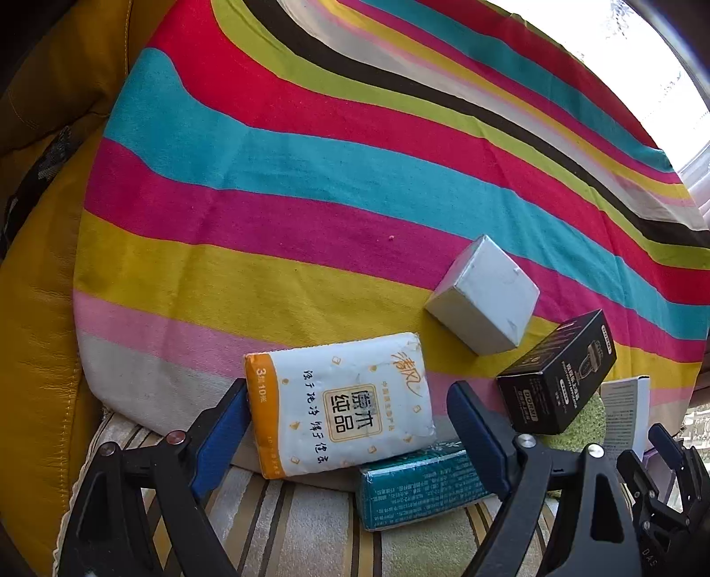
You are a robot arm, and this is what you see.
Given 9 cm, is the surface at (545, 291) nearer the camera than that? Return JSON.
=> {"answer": false}
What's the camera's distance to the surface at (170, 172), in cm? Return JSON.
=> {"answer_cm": 13.5}
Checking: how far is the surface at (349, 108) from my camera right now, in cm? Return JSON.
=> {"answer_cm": 19.1}
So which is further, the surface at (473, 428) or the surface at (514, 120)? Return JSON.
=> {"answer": "surface at (514, 120)"}
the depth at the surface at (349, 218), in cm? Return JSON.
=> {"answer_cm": 15.6}
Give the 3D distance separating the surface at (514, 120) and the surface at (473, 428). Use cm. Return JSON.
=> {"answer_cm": 36.0}
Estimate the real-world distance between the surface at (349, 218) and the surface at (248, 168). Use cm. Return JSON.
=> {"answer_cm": 7.9}
